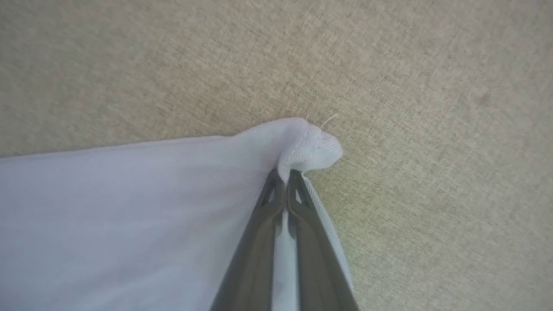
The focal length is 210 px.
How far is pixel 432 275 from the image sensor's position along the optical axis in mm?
118

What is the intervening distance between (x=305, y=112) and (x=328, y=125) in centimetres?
1.3

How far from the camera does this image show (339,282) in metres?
0.054

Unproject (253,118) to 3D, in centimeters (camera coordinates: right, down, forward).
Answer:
(-1.0, -1.6, 9.4)

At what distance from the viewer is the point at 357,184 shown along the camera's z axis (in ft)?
0.341

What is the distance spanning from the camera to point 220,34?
87 mm

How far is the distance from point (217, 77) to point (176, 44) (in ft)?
0.069

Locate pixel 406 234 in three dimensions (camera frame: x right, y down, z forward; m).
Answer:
(0.069, 0.042, 0.112)

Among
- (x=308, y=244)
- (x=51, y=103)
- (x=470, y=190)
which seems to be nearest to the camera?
(x=308, y=244)

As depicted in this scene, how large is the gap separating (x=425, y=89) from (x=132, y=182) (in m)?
0.144

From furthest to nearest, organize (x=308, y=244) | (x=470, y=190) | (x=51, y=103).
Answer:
(x=470, y=190), (x=51, y=103), (x=308, y=244)

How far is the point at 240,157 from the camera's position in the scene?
97 millimetres

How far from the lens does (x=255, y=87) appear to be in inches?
3.63

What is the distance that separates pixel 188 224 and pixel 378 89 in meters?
0.110

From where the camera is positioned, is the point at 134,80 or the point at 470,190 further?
the point at 470,190

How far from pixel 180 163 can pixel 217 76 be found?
42 millimetres

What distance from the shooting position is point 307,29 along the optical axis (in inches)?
3.54

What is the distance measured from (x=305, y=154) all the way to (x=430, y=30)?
81mm

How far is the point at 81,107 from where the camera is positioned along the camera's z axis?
8.8cm

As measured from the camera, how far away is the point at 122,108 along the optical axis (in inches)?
3.51

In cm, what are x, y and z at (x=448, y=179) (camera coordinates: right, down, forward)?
(8.9, 1.2, 10.8)
